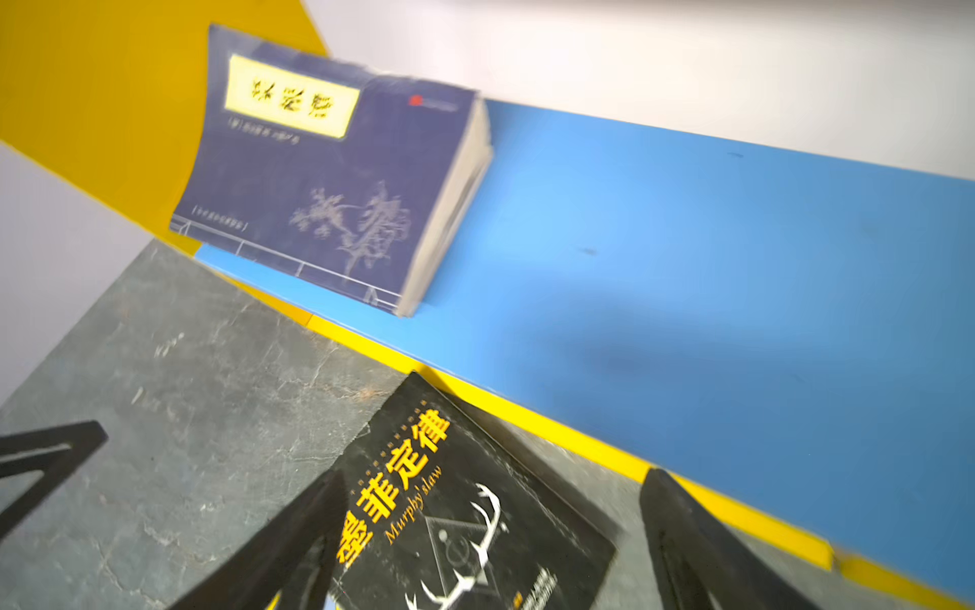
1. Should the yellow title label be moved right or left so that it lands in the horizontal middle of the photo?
Right.
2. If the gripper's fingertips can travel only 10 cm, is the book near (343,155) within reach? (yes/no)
No.
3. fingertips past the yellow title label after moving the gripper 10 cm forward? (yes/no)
No.
